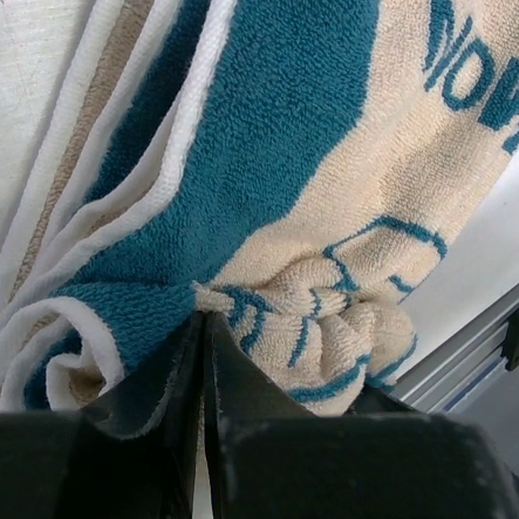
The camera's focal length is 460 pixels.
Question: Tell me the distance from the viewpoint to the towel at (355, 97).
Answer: 12.4 centimeters

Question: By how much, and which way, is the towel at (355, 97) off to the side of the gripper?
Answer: right: 4.2 centimeters

